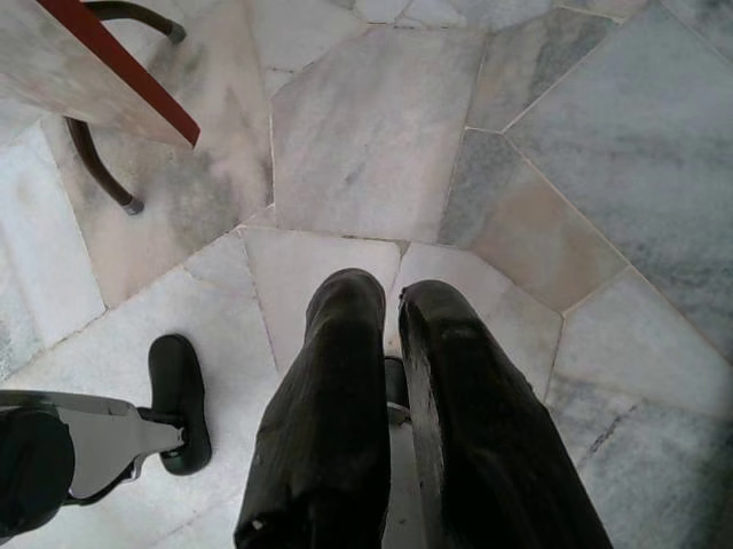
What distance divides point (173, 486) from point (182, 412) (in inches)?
4.76

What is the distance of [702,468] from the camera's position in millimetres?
600

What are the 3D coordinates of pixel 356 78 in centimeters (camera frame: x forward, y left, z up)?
(68.0, 1.1, 28.1)

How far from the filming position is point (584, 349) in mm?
625

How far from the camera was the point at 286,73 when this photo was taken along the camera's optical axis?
0.687 metres

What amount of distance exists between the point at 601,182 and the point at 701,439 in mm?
365

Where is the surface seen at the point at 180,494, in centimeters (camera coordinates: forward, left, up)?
(64.7, 25.8, -31.8)

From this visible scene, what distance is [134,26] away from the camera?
2.327 ft

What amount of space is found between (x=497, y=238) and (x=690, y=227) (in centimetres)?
26.2

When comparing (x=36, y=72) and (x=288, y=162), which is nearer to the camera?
(x=36, y=72)

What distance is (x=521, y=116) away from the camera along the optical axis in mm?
658

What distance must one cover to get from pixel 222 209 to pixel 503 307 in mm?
424

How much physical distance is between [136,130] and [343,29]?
0.414 m

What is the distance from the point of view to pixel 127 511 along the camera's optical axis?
2.136ft

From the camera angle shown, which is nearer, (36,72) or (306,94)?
(36,72)

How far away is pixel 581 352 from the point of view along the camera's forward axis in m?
0.625

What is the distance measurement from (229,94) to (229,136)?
0.215ft

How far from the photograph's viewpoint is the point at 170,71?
69.9 cm

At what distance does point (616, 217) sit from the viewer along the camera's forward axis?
63.7 centimetres

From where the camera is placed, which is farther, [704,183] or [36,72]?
[704,183]

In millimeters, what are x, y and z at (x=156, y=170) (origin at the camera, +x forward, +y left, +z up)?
(688, 310, 146)
